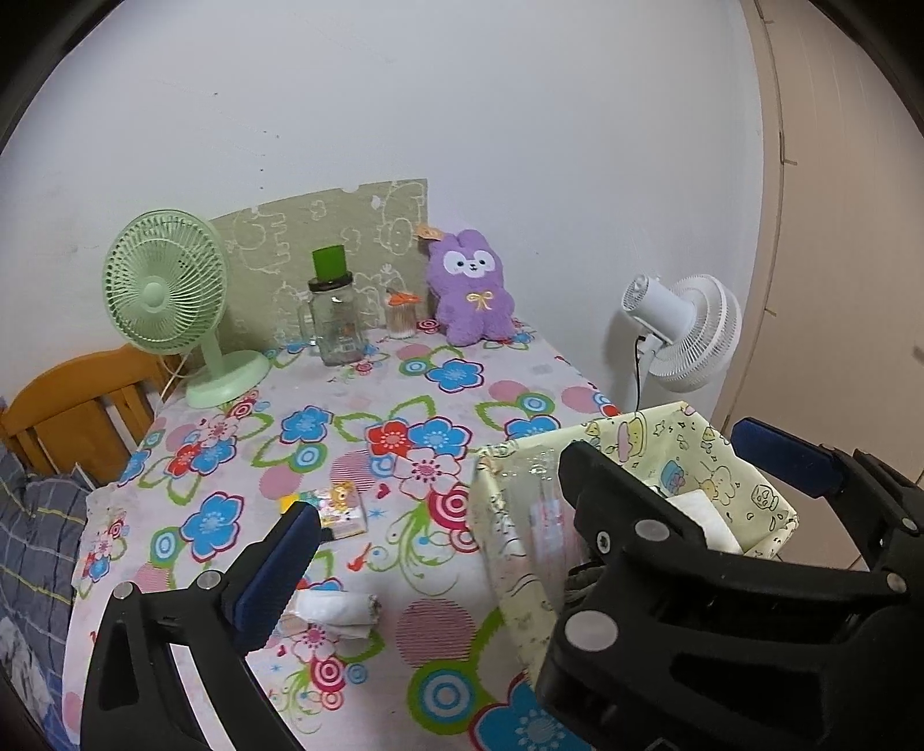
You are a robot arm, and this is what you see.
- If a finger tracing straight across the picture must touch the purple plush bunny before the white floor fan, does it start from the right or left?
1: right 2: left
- 2
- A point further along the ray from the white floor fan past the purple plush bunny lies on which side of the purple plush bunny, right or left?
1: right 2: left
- 2
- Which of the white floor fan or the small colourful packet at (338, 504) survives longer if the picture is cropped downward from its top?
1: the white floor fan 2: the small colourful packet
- 2
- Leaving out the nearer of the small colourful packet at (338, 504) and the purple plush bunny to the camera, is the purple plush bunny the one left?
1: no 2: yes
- 2
